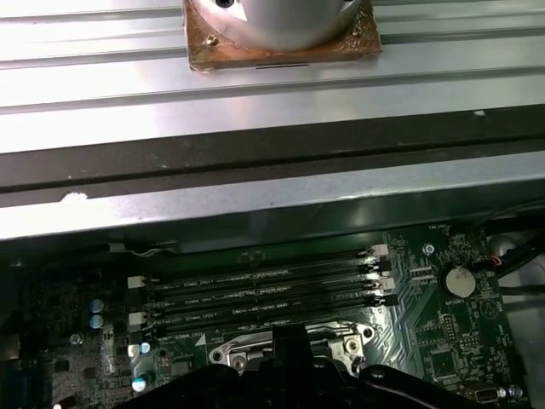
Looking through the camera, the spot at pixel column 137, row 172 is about 7.2 cm away.
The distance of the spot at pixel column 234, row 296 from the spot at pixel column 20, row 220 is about 15.4 cm.
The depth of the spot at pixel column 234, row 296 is 21.1 cm.
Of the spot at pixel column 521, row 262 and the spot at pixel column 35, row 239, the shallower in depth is the spot at pixel column 35, row 239.
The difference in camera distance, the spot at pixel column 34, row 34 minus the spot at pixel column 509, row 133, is 18.7 cm.
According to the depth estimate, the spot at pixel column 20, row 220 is 6.9 cm from the camera.
